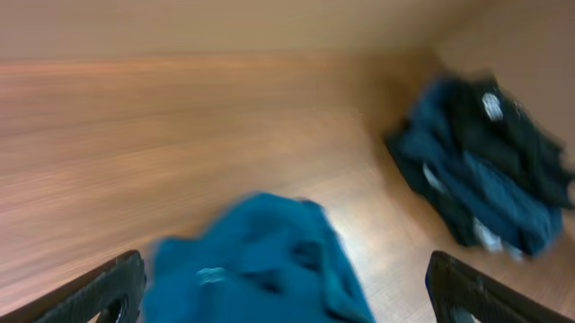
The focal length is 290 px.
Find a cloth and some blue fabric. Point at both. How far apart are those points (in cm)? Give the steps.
Cloth: pixel (496, 131), depth ≈ 44.0 cm
Blue fabric: pixel (527, 228), depth ≈ 42.0 cm
Difference in the image plane ≈ 14.7 cm
Depth difference = 44.0 - 42.0 = 2.0 cm
Straight-line distance = √(difference in the image plane² + depth difference²) = √(14.7² + 2.0²) = 14.8 cm
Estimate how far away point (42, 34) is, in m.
0.301
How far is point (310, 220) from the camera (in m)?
0.332
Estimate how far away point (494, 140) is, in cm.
44.0
